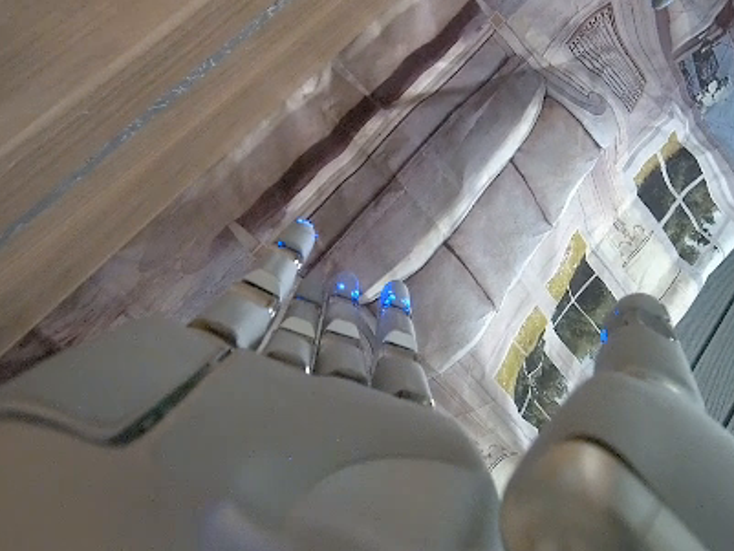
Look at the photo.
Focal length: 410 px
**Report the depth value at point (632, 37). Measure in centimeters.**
79.6cm.

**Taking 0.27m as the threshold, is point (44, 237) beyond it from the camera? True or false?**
True.

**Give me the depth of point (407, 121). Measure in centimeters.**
64.0cm.

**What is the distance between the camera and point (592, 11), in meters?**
0.764m.

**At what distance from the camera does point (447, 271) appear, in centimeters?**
65.7cm.

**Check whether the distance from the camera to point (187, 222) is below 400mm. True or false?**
False.

